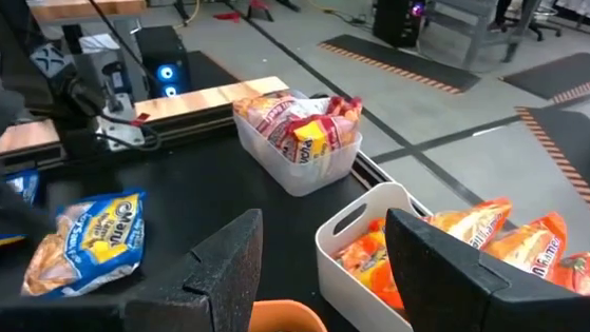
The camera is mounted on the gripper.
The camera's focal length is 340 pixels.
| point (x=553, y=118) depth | 234 cm. |
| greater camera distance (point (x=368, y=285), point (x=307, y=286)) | Point (x=307, y=286). |
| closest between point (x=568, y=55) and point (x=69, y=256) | Point (x=69, y=256). |
